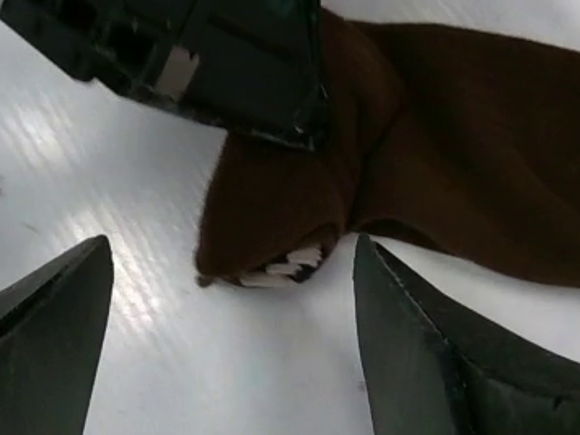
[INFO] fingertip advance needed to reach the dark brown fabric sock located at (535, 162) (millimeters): 57
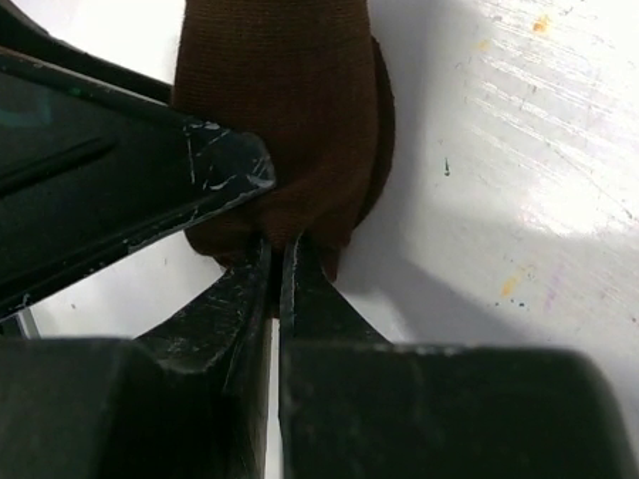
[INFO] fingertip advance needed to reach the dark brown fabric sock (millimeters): 17
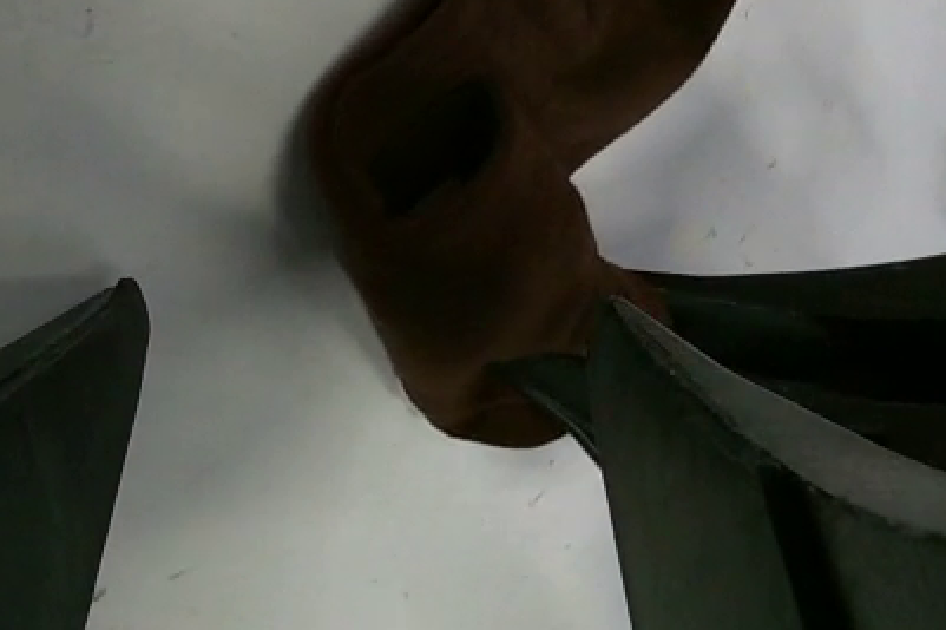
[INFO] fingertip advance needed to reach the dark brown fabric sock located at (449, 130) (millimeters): 45
